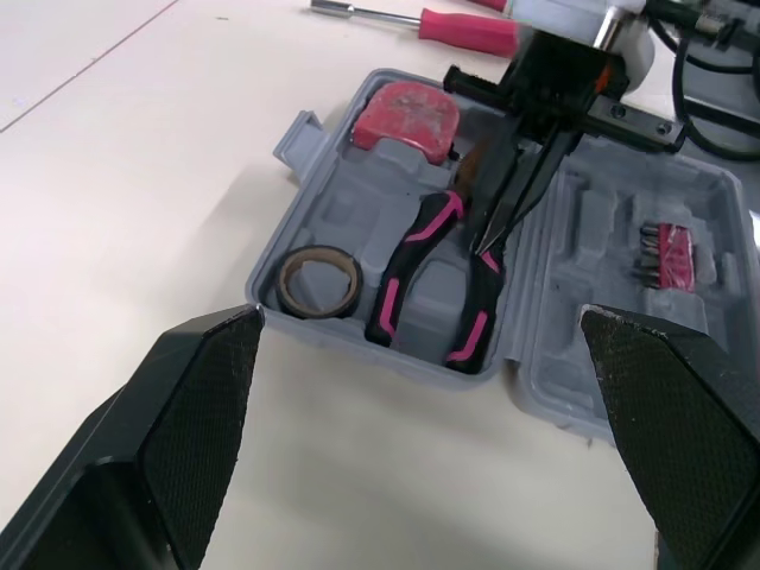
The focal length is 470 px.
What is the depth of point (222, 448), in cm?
7.7
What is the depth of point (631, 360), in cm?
8.4
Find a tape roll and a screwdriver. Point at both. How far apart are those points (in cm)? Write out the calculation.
Tape roll: pixel (323, 254), depth ~ 23.7 cm
Screwdriver: pixel (463, 30), depth ~ 36.3 cm
Offset in the image plane ~ 20.6 cm
Depth offset = 36.3 - 23.7 = 12.6 cm
Distance = sqrt(offset in the image plane**2 + depth offset**2) = sqrt(20.6**2 + 12.6**2) = 24.1 cm
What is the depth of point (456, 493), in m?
0.19
